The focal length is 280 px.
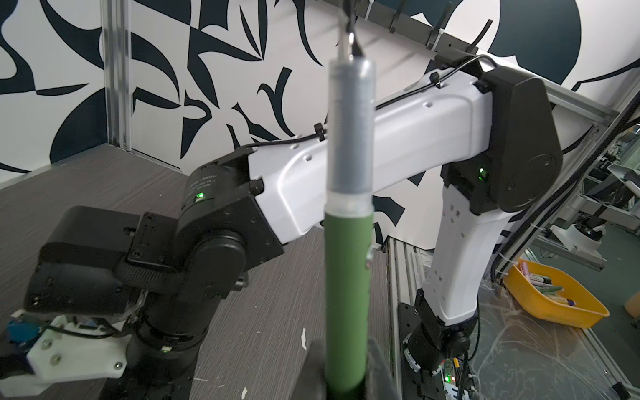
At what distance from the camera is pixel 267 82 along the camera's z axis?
24.84 inches

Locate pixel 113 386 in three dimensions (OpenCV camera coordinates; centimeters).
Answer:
(-16.6, 14.1, 24.2)

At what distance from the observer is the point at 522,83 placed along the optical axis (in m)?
0.18

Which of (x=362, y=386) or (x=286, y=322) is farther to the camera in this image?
(x=286, y=322)

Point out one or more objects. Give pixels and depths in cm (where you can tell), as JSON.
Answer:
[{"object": "yellow bin", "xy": [555, 297]}, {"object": "dark green pen", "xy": [347, 288], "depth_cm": 6.3}]

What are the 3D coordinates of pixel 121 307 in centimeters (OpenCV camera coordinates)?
(-13.7, 7.0, 20.7)

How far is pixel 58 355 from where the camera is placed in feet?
0.80

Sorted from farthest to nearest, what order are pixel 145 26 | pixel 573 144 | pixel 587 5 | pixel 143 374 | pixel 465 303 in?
pixel 145 26 > pixel 573 144 > pixel 587 5 > pixel 465 303 > pixel 143 374

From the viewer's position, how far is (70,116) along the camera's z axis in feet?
2.06

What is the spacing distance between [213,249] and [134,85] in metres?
0.69

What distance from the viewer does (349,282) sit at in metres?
0.06

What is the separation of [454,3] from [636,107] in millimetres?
385

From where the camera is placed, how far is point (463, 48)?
1.664ft

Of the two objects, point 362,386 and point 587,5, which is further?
point 587,5

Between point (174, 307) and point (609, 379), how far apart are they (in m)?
0.87

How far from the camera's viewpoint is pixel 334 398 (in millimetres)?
71

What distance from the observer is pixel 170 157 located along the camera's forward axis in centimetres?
76.7

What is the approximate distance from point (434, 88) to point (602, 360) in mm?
833
